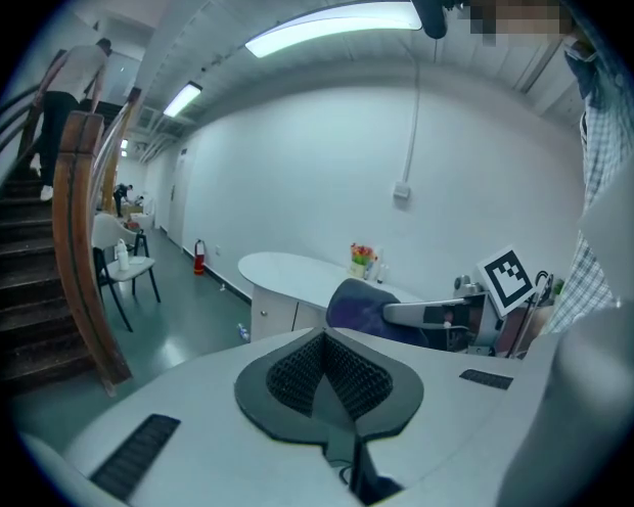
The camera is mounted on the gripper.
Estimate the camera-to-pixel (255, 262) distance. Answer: 77.1 centimetres or so.
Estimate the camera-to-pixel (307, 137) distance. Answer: 107.5 centimetres or so.
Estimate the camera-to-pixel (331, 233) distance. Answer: 106.8 centimetres or so.
